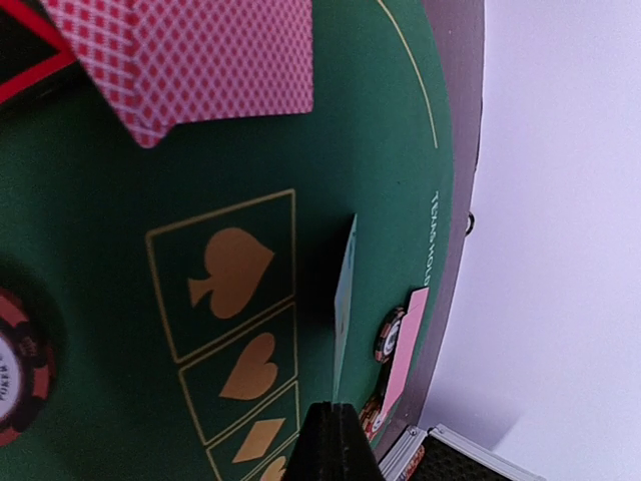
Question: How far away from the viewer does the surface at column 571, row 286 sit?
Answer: 353mm

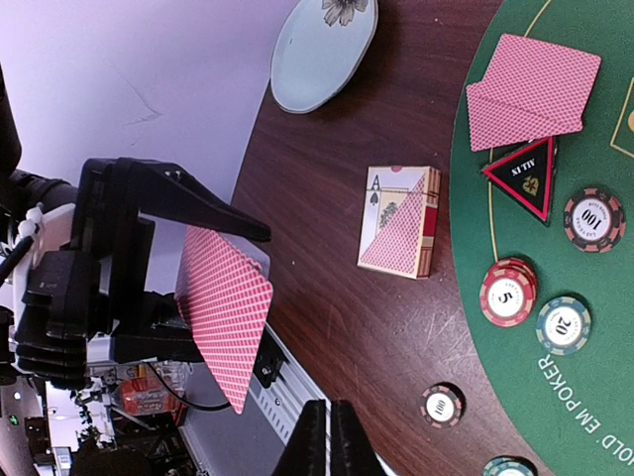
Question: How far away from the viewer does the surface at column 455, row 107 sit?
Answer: 257mm

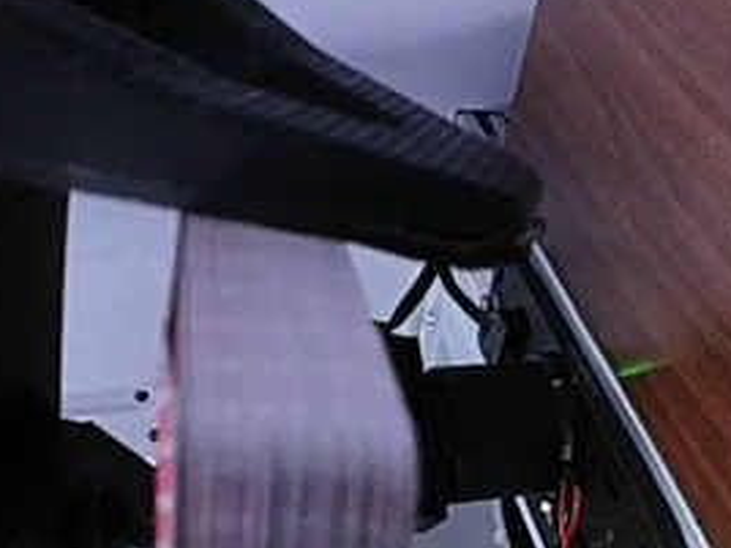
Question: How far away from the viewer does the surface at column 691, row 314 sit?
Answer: 330mm

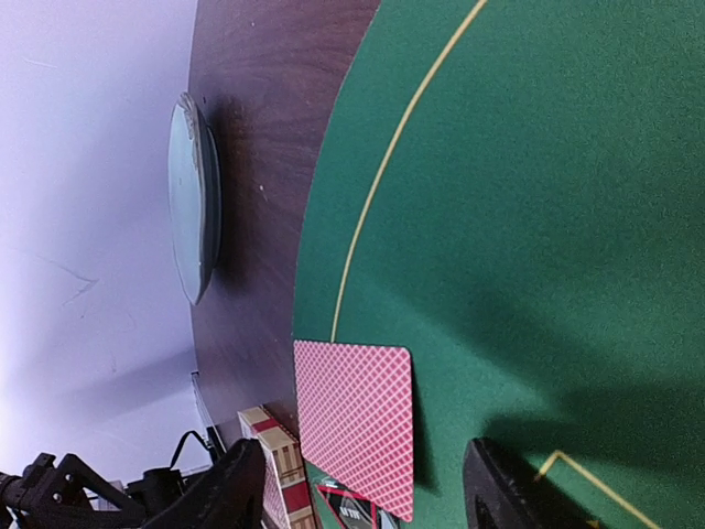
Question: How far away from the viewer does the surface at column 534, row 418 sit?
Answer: 78mm

